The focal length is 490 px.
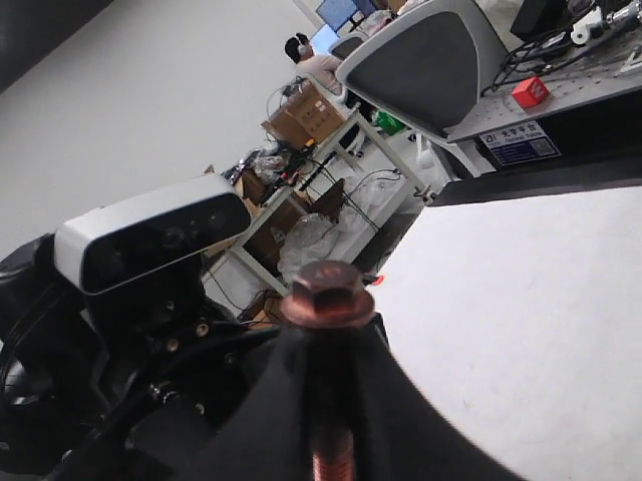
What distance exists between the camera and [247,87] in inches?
157.87

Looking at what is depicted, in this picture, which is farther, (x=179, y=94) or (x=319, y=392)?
(x=179, y=94)

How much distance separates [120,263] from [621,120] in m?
0.617

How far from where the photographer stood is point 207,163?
3.837 meters

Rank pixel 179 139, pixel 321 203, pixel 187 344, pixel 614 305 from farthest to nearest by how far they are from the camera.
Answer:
pixel 179 139 → pixel 321 203 → pixel 614 305 → pixel 187 344

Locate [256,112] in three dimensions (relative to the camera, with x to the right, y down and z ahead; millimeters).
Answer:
(-558, -899, 4007)

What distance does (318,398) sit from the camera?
10.7 centimetres

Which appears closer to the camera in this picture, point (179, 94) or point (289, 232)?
point (289, 232)

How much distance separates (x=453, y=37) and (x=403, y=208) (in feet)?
5.547

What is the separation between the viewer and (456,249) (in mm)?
716

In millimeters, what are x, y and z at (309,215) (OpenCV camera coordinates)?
(-93, -43, 2916)

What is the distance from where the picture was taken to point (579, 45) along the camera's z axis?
69.6 cm

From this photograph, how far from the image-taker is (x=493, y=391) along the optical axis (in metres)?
0.469

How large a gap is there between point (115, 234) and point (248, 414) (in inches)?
5.05

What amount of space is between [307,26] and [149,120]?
1572 mm

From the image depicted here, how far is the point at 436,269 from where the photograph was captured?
71.4 cm

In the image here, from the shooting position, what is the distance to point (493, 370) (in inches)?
19.24

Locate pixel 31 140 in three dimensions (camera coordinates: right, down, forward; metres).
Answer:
(-2.051, -0.577, 3.479)

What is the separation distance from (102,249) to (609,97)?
60.6cm

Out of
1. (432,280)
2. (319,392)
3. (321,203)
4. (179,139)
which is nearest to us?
(319,392)

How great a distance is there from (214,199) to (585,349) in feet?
1.201

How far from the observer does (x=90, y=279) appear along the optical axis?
186 millimetres

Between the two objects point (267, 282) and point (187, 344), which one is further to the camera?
point (267, 282)
